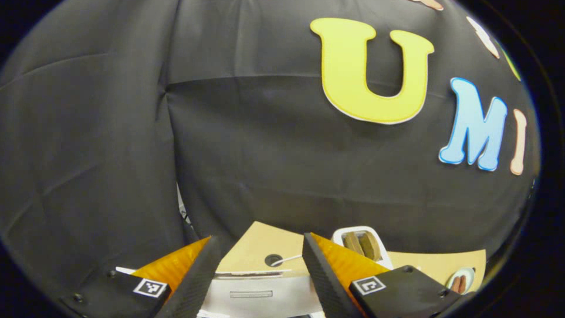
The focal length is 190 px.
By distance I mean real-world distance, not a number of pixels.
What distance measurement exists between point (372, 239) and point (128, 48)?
98.5 centimetres

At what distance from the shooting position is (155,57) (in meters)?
0.47

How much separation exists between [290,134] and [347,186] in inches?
10.47

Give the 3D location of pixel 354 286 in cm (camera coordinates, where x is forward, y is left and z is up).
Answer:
(6.6, -3.8, -7.0)

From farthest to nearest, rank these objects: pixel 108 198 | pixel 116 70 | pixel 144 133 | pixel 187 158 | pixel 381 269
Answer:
pixel 187 158
pixel 144 133
pixel 108 198
pixel 116 70
pixel 381 269

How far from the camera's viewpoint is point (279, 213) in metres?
0.69

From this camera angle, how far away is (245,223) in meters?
0.77

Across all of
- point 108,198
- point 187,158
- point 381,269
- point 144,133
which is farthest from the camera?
point 187,158

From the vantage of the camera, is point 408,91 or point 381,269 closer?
point 381,269

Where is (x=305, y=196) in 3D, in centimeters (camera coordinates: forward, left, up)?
(63.6, -8.1, -14.7)

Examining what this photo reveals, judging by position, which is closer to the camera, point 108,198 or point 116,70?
point 116,70

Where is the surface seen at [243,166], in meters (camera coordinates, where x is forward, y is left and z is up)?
(0.647, 0.138, -0.028)

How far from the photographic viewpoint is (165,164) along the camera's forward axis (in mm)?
627

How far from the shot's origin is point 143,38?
391 millimetres

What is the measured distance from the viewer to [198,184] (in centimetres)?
73.9

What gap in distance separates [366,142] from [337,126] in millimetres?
105

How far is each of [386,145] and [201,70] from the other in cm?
67.6

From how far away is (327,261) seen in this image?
4.01 inches

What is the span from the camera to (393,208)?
22.56 inches

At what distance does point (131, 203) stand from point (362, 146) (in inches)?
32.05

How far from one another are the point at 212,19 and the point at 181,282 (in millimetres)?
787

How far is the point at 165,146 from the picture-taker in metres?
0.62
